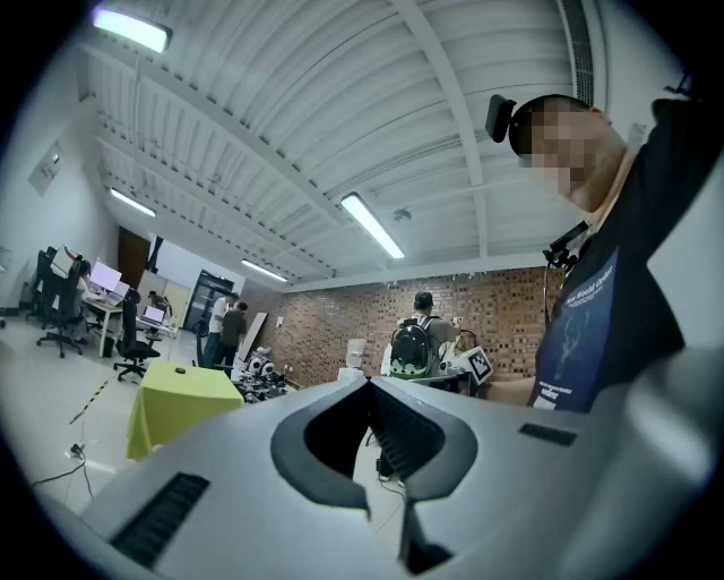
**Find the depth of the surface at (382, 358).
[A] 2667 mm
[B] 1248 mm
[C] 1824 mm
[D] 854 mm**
A

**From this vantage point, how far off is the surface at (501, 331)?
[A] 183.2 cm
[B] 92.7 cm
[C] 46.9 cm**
A

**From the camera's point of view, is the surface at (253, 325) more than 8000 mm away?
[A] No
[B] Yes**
A

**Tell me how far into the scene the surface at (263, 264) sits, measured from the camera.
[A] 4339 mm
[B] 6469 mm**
A

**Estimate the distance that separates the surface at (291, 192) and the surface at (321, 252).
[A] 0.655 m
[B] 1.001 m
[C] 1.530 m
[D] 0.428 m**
C

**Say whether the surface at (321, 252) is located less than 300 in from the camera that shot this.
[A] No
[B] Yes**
B

